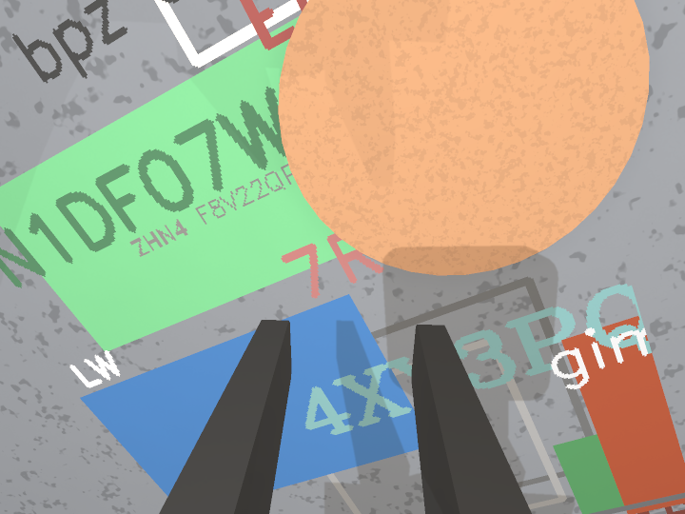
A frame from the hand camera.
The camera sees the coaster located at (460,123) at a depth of 148 mm.
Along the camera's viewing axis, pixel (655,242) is 164 mm out.
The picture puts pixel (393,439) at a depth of 213 mm.
